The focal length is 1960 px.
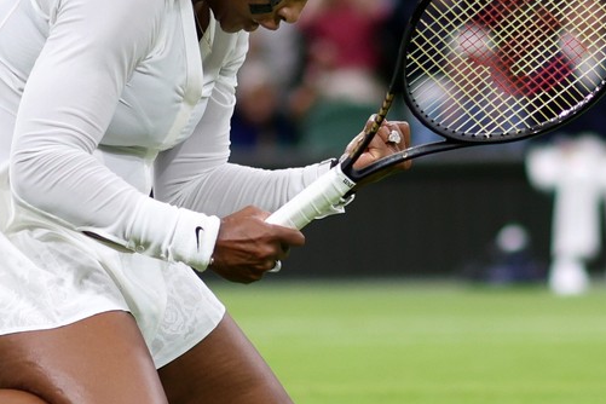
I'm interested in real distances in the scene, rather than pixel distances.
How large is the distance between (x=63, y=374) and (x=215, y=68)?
82 centimetres

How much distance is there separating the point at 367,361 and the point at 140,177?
3.86 metres

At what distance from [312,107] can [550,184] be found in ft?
5.57

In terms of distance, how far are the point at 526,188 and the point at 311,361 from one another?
4.92m

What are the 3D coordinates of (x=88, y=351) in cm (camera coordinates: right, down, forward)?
(-47, 33, 427)

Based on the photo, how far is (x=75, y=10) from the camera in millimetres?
4129

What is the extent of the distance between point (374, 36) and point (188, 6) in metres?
8.92

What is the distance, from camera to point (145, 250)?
165 inches

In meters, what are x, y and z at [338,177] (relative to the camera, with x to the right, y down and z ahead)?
(0.08, -0.05, 4.27)

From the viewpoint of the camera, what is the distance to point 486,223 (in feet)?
42.5

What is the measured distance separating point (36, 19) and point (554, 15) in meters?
1.51

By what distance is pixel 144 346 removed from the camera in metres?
4.40

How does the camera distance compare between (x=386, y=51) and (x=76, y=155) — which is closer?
(x=76, y=155)

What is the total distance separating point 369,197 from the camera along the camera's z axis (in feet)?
42.2

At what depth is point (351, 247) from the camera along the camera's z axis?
514 inches

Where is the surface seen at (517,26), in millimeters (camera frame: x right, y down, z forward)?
(547, -450, 5019)

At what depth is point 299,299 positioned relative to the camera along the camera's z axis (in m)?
11.9

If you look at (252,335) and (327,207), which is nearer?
(327,207)

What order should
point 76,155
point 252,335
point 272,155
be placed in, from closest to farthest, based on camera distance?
point 76,155, point 252,335, point 272,155

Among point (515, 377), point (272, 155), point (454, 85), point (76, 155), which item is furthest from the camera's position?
point (272, 155)

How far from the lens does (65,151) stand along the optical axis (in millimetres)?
4099

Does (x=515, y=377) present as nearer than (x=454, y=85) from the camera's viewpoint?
No

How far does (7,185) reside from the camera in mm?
4417
